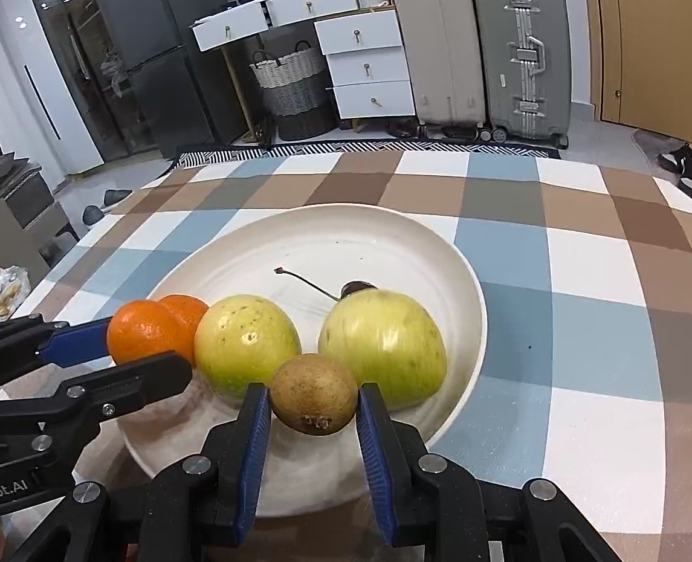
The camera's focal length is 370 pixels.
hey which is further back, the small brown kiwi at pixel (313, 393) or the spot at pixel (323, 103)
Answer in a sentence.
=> Between the small brown kiwi at pixel (313, 393) and the spot at pixel (323, 103), the greater distance from the camera belongs to the spot at pixel (323, 103).
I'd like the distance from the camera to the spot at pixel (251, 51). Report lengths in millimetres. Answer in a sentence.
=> The spot at pixel (251, 51) is at a depth of 1797 millimetres.
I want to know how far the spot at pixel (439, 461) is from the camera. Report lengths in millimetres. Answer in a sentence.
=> The spot at pixel (439, 461) lies at roughly 79 millimetres from the camera.
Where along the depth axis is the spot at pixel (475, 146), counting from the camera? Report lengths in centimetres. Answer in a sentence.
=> The range from the camera to the spot at pixel (475, 146) is 135.6 centimetres.
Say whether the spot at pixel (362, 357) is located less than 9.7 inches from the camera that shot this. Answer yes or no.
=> Yes.
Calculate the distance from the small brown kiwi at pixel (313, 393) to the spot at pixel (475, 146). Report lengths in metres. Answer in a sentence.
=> The distance of the small brown kiwi at pixel (313, 393) from the spot at pixel (475, 146) is about 1.471 metres.
